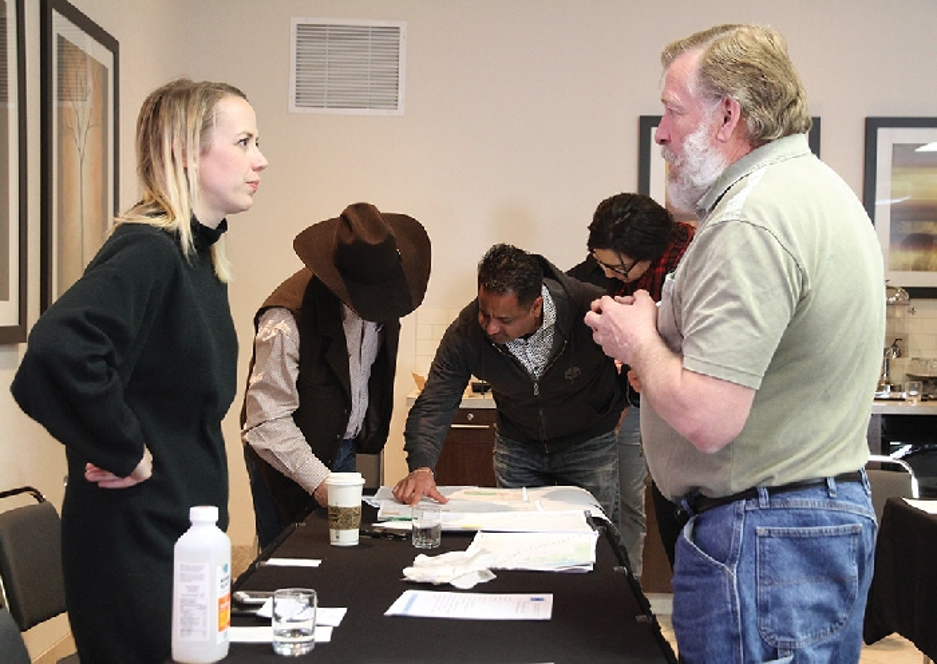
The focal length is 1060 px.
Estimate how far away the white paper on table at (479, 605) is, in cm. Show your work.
Endpoints: (392, 604), (552, 608)
Actual size ≈ 27.3 cm
Apparent size = sqrt((552 - 392)^2 + (608 - 604)^2) = 160 px
Distance from the camera = focal length * actual size / apparent size = 1060 * 27.3 / 160 = 180.9 cm
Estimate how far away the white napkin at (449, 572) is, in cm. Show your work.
Endpoints: (403, 575), (490, 568)
Actual size ≈ 16.4 cm
Apparent size = sqrt((490 - 403)^2 + (575 - 568)^2) = 87 px
Distance from the camera = focal length * actual size / apparent size = 1060 * 16.4 / 87 = 199.8 cm
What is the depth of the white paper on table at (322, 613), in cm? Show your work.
Endpoints: (259, 608), (343, 617)
Actual size ≈ 13.8 cm
Apparent size = sqrt((343 - 259)^2 + (617 - 608)^2) = 84 px
Distance from the camera = focal length * actual size / apparent size = 1060 * 13.8 / 84 = 174.1 cm
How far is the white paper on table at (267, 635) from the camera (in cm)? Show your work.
Endpoints: (228, 634), (331, 634)
Actual size ≈ 15.9 cm
Apparent size = 331 - 228 = 103 px
Distance from the camera = focal length * actual size / apparent size = 1060 * 15.9 / 103 = 163.6 cm
